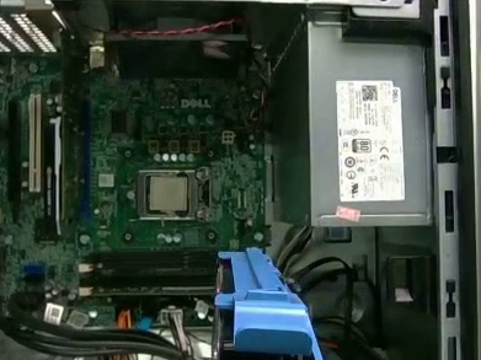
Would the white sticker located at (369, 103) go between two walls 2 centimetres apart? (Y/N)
N.
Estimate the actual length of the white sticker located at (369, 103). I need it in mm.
77 millimetres.
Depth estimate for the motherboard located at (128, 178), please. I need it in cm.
43.8 centimetres.
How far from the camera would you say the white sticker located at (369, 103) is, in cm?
31.2 centimetres.
